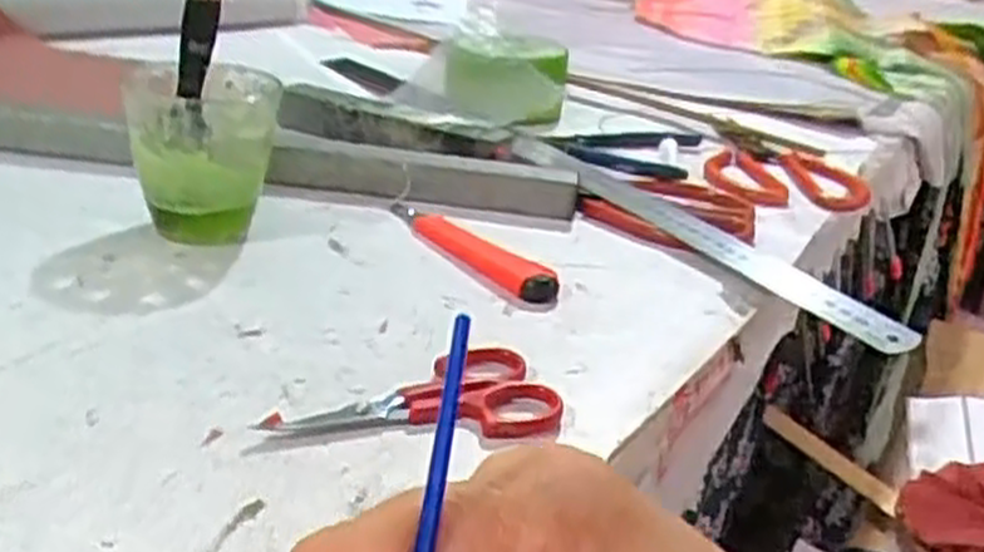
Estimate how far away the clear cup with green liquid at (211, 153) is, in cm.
56.0
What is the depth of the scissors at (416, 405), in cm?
41.7
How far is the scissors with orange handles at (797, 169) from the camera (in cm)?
76.4
